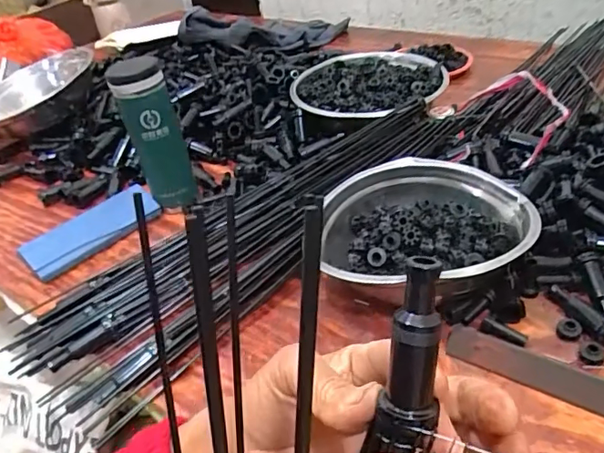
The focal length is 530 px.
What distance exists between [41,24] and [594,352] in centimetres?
144.4

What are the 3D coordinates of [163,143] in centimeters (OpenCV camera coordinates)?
(-19.8, -11.9, 76.4)

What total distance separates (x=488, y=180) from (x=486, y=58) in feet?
1.554

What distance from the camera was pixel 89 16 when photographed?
4.487 feet

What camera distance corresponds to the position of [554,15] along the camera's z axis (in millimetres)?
1662

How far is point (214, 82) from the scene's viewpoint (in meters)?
0.865

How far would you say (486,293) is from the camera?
47.6cm

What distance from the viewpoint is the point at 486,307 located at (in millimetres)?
474

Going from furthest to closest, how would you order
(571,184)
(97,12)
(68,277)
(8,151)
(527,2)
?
(527,2) > (97,12) > (8,151) > (68,277) > (571,184)

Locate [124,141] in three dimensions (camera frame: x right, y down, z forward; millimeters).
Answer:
(-268, -128, 808)

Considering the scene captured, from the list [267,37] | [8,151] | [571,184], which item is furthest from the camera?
[267,37]

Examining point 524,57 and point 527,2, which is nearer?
point 524,57

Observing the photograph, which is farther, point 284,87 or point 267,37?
point 267,37

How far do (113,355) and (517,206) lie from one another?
0.423 meters

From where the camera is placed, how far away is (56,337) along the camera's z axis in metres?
0.526

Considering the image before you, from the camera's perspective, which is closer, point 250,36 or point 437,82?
point 437,82

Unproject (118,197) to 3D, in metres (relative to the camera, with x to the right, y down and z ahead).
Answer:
(-0.238, -0.038, 0.695)

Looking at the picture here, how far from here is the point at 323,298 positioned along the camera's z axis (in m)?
0.538

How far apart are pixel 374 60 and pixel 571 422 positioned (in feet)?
2.072

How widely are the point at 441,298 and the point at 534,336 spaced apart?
83 mm

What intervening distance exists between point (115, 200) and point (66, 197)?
0.360ft

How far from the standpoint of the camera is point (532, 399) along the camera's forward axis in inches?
15.96

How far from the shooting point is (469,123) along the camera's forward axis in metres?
0.723
